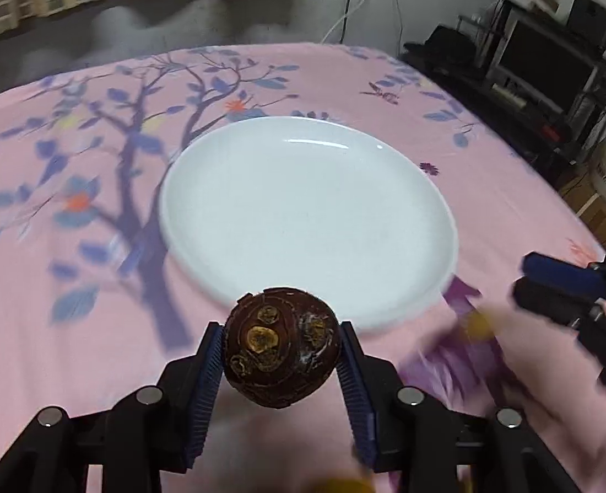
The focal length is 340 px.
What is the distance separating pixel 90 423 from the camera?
0.065 m

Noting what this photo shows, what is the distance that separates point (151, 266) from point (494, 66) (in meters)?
1.656

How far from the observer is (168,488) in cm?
14.9

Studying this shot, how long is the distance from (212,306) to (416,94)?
0.522 m

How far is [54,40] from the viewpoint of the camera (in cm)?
60.0

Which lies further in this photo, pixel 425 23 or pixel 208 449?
pixel 425 23

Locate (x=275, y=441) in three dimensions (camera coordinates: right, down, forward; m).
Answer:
(-0.015, 0.119, 0.182)

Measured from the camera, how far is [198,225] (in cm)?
26.5

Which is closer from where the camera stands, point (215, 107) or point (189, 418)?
point (189, 418)

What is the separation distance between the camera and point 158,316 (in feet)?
0.724

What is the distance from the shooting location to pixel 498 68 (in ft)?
3.999

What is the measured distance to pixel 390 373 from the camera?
90 mm

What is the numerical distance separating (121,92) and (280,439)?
0.454m

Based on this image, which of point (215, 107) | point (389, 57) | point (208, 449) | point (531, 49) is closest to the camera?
point (208, 449)

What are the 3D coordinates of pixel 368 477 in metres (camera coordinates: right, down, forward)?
(0.044, 0.145, 0.175)

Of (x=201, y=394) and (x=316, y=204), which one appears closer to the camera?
(x=201, y=394)

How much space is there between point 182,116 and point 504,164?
1.514ft

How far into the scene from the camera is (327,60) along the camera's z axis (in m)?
0.570

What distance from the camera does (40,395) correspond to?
157mm

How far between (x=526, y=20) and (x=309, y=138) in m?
1.456

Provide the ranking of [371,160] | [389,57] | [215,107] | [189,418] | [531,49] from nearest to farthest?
[189,418] → [371,160] → [215,107] → [389,57] → [531,49]

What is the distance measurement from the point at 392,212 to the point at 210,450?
0.865 feet

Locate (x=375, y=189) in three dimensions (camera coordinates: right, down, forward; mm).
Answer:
(76, -59, 345)
